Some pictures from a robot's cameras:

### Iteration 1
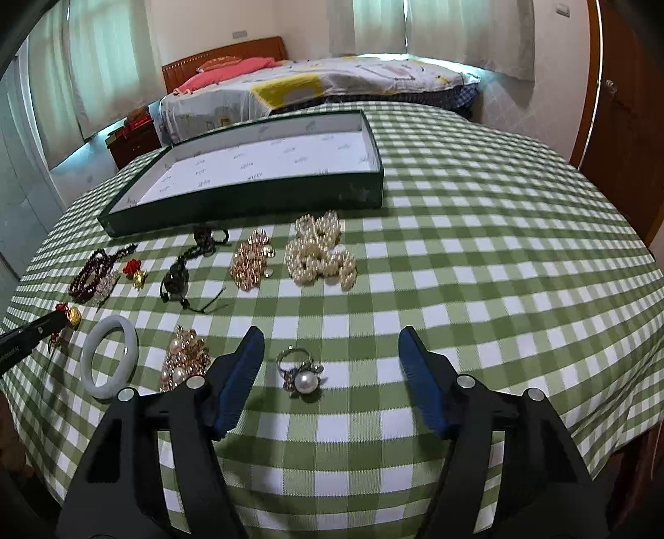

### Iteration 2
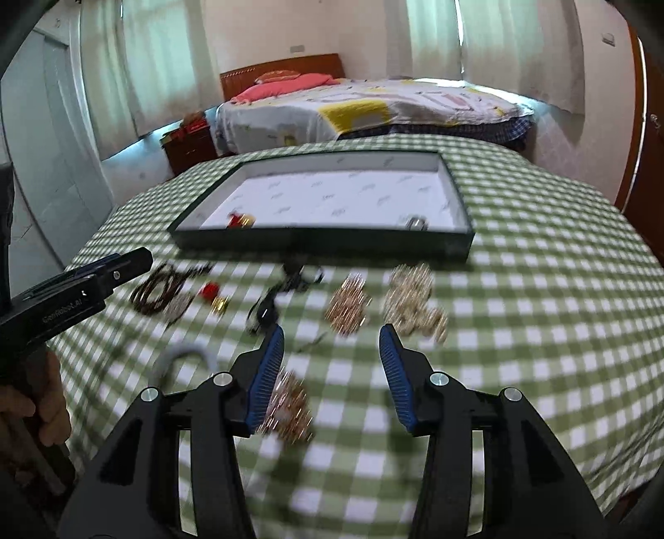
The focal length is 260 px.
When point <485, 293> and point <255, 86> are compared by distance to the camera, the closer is point <485, 293>.
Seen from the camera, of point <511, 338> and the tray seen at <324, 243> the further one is the tray seen at <324, 243>.
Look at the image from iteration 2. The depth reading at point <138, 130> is 157.1 centimeters.
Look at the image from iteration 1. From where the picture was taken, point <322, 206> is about 20.7 centimeters away.
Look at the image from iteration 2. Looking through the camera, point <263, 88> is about 176.7 centimeters away.
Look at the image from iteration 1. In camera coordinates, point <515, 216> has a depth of 19.3 centimeters.
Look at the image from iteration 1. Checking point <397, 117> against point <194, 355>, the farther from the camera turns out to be point <397, 117>.
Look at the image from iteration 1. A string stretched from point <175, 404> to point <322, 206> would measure 17.9 centimeters.
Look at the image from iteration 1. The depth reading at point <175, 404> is 6.0 centimeters.
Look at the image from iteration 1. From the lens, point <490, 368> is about 11.0 centimeters away.
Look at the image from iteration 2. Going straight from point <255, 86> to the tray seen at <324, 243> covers 238.8 centimeters.
